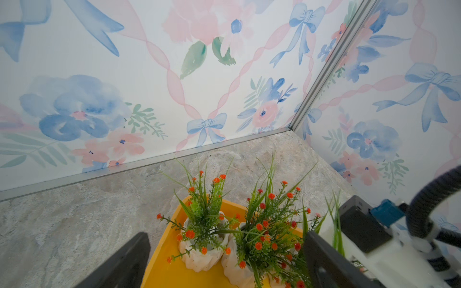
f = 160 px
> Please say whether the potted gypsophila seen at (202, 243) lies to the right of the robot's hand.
no
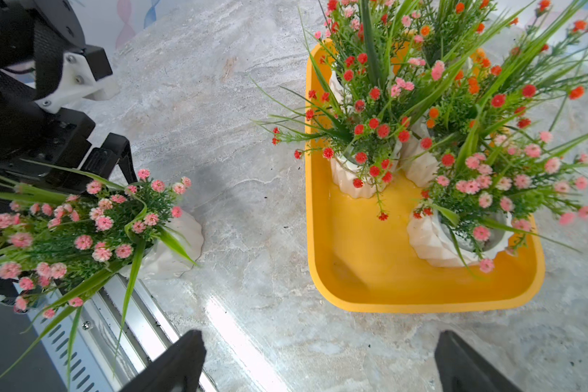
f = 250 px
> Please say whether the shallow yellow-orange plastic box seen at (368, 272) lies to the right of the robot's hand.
yes
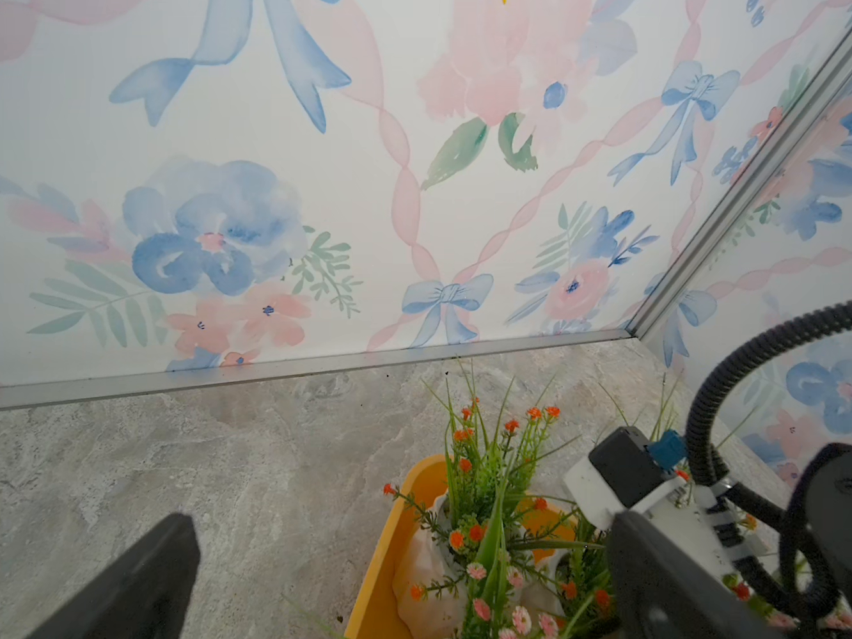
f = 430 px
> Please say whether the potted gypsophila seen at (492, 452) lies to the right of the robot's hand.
yes
